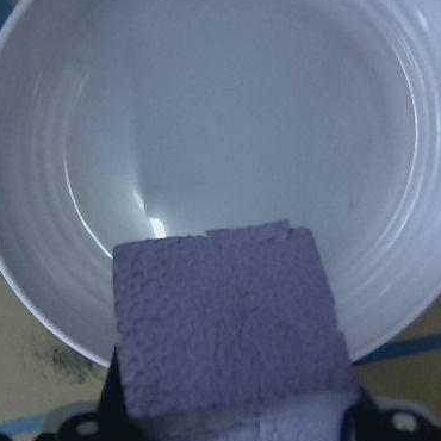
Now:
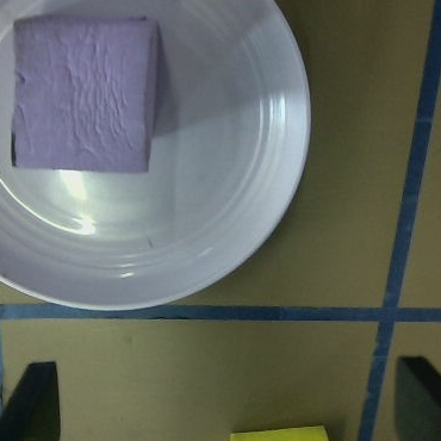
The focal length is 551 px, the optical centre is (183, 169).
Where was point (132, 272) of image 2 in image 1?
hidden
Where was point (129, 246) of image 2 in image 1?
hidden
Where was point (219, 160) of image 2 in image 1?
[375, 180]
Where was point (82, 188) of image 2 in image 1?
hidden
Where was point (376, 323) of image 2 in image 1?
out of view
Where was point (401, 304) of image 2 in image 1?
out of view
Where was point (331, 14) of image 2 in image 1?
out of view
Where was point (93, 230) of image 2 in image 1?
hidden
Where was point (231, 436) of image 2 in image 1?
out of view
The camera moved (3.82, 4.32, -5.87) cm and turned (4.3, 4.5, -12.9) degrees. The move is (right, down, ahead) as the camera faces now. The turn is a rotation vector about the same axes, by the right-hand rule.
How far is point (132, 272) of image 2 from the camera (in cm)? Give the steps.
Match in image 1: hidden, so can't triangulate
Depth by eye ~ 30.6 cm
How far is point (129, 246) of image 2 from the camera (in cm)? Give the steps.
Match in image 1: hidden, so can't triangulate
Depth by eye ~ 30.8 cm
